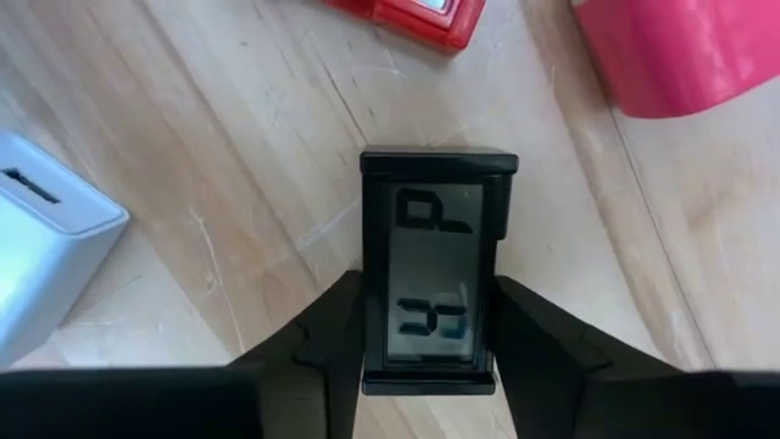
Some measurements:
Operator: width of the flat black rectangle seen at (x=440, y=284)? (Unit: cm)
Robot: My estimate is 2.9 cm.
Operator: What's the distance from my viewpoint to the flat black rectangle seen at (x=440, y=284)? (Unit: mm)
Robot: Close to 89 mm.
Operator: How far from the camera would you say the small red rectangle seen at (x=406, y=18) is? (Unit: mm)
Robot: Maybe 78 mm.
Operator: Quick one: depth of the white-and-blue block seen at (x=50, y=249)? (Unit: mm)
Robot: About 82 mm from the camera.
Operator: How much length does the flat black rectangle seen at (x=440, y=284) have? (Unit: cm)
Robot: It comes to about 5.7 cm.
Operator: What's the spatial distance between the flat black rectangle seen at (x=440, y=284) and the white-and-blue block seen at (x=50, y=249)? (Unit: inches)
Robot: 3.3 in or so.
